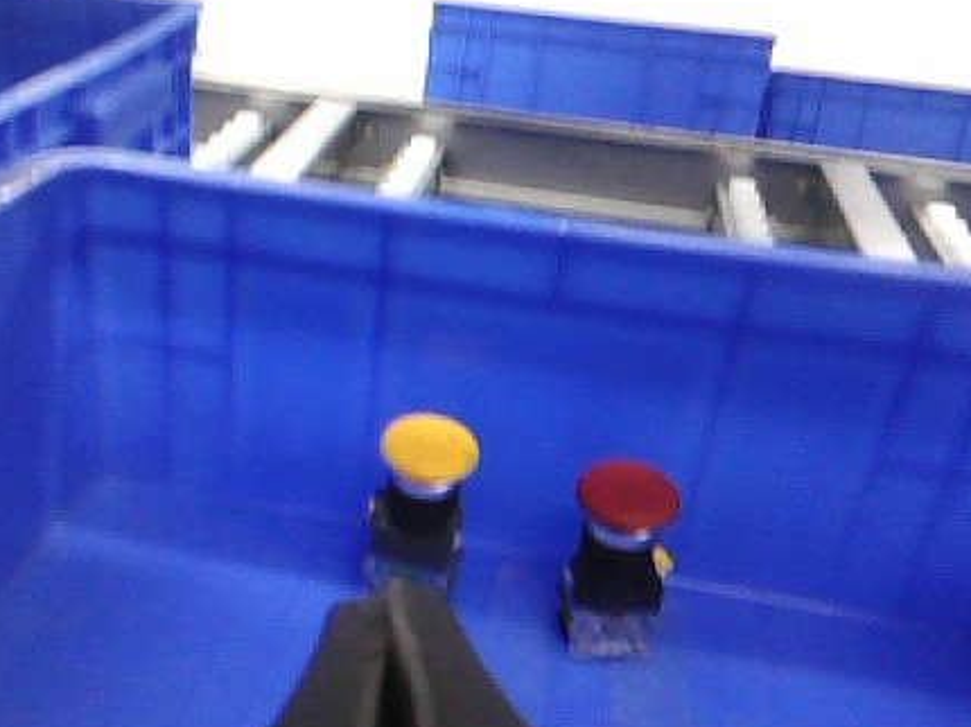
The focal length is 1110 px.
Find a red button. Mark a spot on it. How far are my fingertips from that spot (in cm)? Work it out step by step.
Where the fingertips would meet: at (396, 678), depth ≈ 11.7 cm
Red button: at (628, 495), depth ≈ 41.8 cm
Forward = object depth − fingertip depth = 41.8 − 11.7 = 30.1 cm
Right of the fingertips ≈ 9.5 cm
Down from the fingertips ≈ 1.4 cm
Total distance = √(forward² + right² + down²) = √(30.1² + 9.5² + 1.4²) = 31.6 cm
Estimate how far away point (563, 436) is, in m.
0.465
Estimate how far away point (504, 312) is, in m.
0.443
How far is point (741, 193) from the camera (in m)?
1.067
